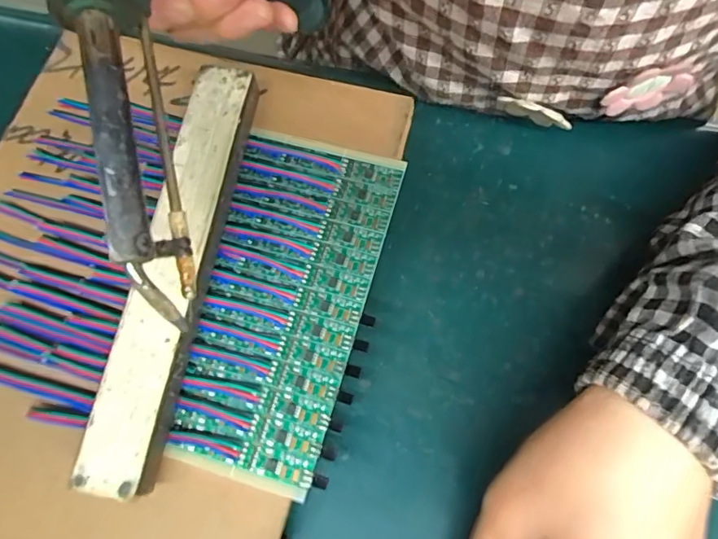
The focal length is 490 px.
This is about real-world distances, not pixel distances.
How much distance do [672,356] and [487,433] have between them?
10.3cm

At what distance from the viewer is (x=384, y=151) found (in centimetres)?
25.4

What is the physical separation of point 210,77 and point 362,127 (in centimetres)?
8.0

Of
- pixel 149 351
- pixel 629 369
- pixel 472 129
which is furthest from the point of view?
pixel 472 129

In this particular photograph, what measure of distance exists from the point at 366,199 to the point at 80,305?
0.146 m

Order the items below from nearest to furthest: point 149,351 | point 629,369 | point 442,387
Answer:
point 629,369, point 149,351, point 442,387

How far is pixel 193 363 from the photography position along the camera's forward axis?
0.223m

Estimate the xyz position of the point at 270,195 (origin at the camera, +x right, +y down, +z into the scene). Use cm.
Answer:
(-4.5, -3.8, 24.8)

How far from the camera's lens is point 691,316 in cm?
16.5

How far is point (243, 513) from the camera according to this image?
0.670 ft

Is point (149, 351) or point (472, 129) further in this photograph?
point (472, 129)

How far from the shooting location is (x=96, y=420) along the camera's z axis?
0.195 meters

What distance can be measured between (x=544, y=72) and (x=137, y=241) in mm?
187

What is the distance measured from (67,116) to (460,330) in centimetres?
24.3

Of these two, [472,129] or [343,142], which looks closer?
[343,142]

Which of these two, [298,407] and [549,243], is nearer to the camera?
[298,407]

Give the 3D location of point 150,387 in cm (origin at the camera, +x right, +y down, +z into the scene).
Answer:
(-8.5, 4.8, 19.8)

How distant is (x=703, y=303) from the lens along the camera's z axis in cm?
16.3

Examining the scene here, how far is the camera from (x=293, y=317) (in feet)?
0.750

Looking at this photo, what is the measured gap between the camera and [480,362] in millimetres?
253

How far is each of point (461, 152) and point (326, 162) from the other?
86mm

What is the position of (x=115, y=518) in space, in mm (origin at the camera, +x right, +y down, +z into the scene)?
(-104, 106, 208)

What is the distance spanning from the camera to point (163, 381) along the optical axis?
0.653 ft
